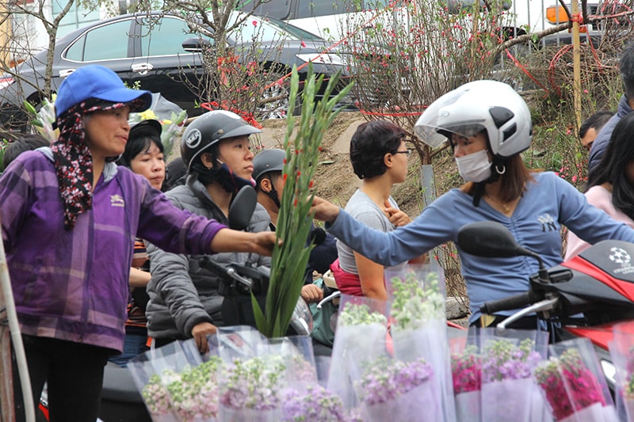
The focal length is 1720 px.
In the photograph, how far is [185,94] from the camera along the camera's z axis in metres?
21.3

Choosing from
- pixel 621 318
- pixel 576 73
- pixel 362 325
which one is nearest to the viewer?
pixel 362 325

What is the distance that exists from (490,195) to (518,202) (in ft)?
0.51

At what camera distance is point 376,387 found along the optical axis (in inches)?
183

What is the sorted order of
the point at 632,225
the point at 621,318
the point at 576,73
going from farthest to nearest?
the point at 576,73 → the point at 632,225 → the point at 621,318

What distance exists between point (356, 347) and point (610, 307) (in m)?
1.30

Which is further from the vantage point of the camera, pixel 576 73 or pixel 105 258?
pixel 576 73

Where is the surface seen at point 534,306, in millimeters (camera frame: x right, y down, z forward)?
(689, 301, 5461)

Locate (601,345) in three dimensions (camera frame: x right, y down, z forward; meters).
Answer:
(0.91, 0.43, 5.49)

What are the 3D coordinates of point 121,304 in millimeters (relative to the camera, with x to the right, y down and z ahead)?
(-755, 362, 6667)

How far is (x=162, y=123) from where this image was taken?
10755mm

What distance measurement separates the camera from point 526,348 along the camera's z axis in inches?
190

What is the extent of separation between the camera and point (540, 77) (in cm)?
1865

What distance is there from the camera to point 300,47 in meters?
19.6

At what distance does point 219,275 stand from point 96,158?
666 millimetres

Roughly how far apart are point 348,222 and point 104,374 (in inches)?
72.2

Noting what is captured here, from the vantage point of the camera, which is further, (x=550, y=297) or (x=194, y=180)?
(x=194, y=180)

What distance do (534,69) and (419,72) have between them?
406 cm

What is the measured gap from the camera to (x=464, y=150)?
6849 millimetres

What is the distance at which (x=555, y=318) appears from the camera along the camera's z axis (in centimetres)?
592

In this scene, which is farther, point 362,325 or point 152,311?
point 152,311

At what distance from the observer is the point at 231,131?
8.37 metres

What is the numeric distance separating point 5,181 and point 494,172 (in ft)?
6.35
